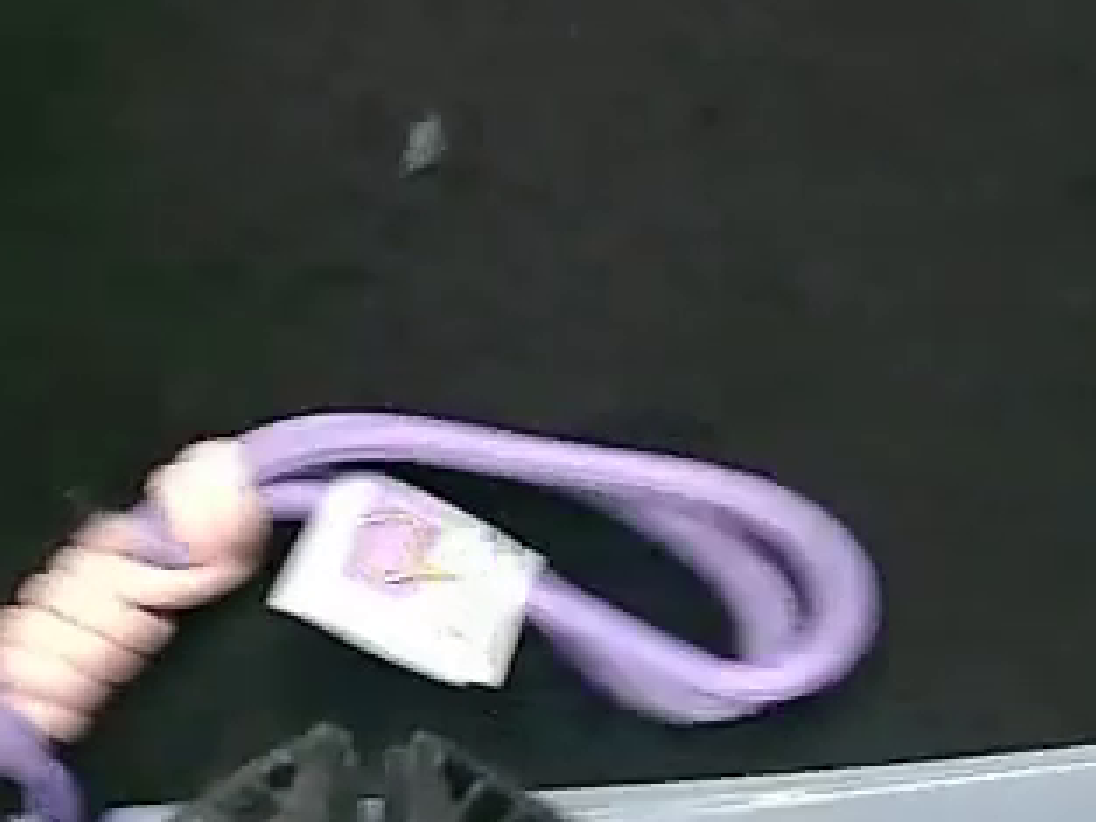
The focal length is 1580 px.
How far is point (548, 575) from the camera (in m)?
0.234
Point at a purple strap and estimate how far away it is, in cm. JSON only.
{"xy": [789, 571], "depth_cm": 24.0}
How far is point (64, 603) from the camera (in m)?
0.231
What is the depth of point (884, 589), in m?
0.241
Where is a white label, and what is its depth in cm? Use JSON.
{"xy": [407, 578], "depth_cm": 22.7}
